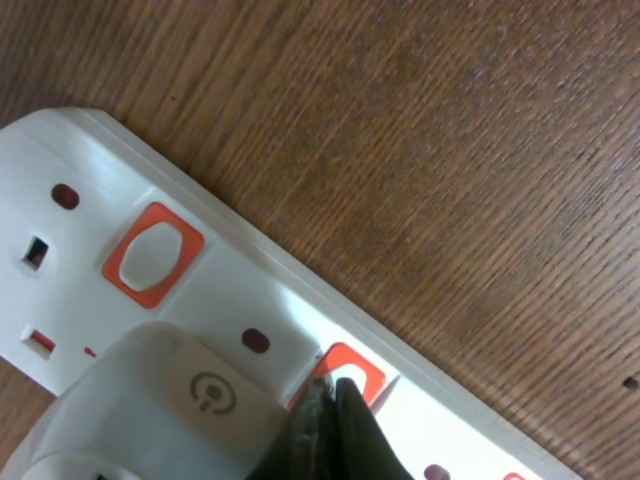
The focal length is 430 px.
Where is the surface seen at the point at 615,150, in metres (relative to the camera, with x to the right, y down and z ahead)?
(0.070, -0.021, 0.100)

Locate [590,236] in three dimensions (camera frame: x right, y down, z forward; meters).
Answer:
(0.068, -0.001, 0.106)

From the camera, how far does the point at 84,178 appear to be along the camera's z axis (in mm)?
102

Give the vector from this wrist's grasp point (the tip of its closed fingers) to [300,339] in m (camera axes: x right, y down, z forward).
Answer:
(-0.007, -0.011, 0.008)

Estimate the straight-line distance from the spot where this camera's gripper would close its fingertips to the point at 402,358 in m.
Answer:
0.024

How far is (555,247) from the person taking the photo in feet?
0.356

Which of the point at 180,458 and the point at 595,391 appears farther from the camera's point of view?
the point at 595,391

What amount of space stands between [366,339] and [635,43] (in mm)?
91

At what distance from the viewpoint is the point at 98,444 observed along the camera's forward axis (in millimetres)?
75

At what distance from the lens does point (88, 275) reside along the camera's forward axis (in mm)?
106

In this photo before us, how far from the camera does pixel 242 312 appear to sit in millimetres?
104

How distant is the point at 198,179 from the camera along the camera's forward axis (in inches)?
4.78

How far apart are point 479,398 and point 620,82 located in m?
0.089

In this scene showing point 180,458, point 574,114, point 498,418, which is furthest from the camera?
point 498,418

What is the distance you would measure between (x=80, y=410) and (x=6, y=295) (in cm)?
5.0

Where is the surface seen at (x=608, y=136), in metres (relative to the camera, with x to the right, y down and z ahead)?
(0.068, -0.025, 0.100)

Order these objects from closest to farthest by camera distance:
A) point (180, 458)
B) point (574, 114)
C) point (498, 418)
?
point (180, 458) < point (574, 114) < point (498, 418)

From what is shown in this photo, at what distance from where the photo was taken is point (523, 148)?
104mm

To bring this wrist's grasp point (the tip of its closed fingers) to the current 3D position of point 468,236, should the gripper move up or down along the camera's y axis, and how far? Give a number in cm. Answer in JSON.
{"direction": "up", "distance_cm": 3.5}

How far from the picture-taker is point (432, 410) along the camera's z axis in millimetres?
103

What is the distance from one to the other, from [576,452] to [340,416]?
0.092m

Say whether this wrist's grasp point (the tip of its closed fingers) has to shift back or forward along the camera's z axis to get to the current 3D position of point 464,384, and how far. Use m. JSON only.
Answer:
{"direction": "forward", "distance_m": 0.028}

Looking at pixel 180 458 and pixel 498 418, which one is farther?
pixel 498 418

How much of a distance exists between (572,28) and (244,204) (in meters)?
0.091

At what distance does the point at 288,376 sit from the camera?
104 mm

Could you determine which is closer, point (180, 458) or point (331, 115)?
point (180, 458)
